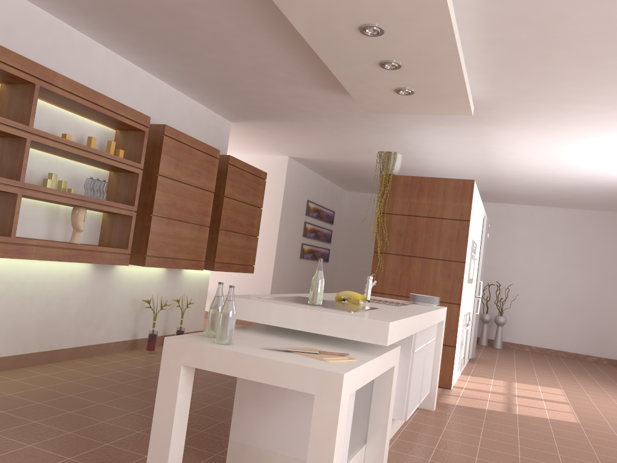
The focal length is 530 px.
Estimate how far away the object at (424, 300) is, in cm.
415.3
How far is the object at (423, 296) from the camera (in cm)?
415.5
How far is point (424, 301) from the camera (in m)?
4.14
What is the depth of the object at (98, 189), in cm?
401.6
